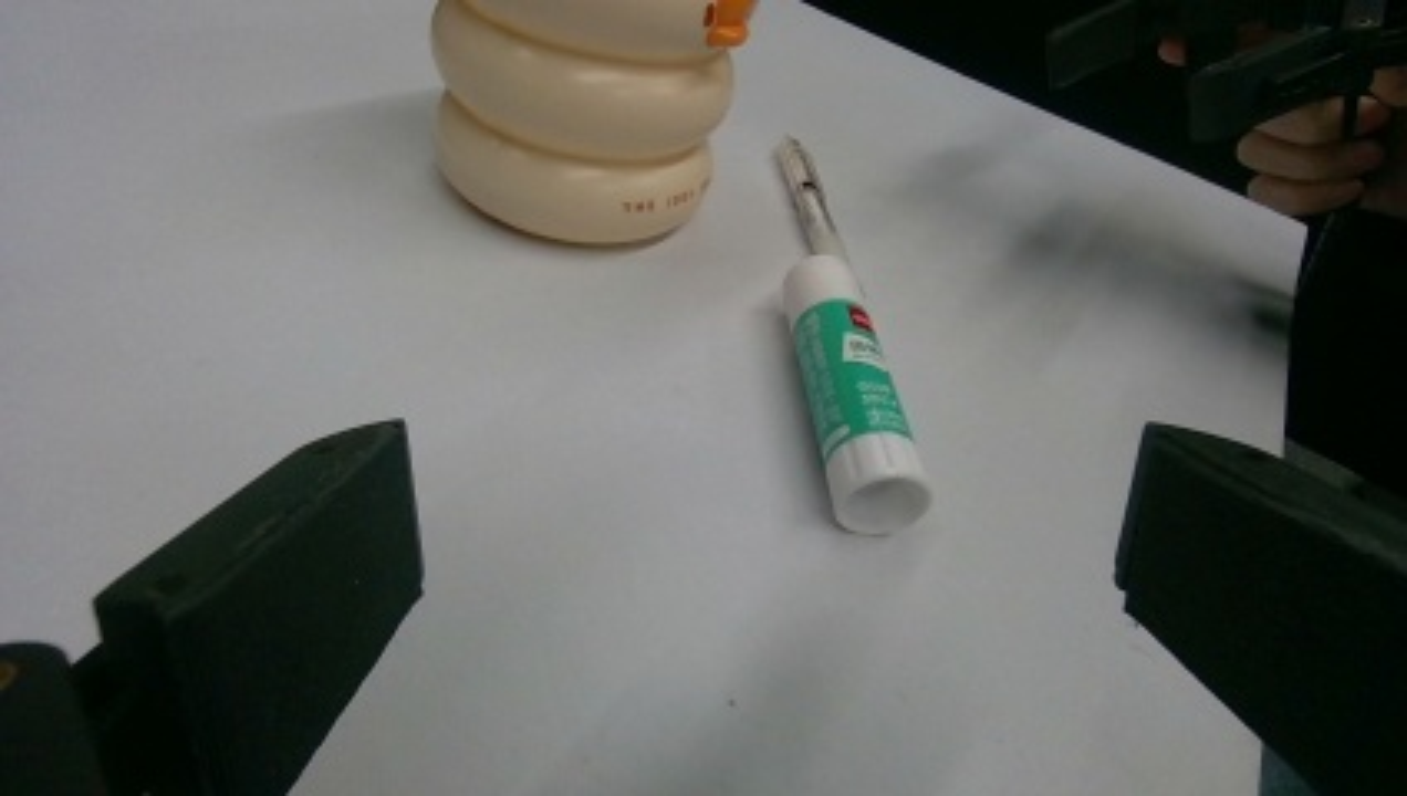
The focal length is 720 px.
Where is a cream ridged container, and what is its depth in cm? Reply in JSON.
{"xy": [589, 84], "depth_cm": 21.3}
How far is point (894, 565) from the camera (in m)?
0.190
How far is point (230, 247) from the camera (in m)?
0.216
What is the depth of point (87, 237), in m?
0.205
